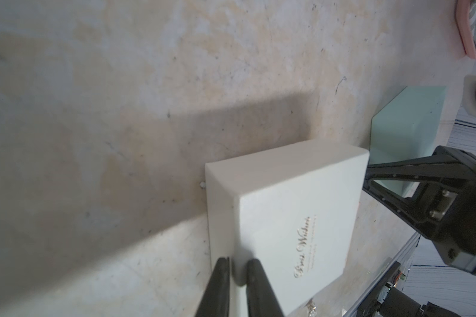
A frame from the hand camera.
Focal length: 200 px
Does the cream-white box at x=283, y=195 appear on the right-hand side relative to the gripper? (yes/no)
yes
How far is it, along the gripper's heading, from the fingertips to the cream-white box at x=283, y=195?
About 0.3 in along the axis.
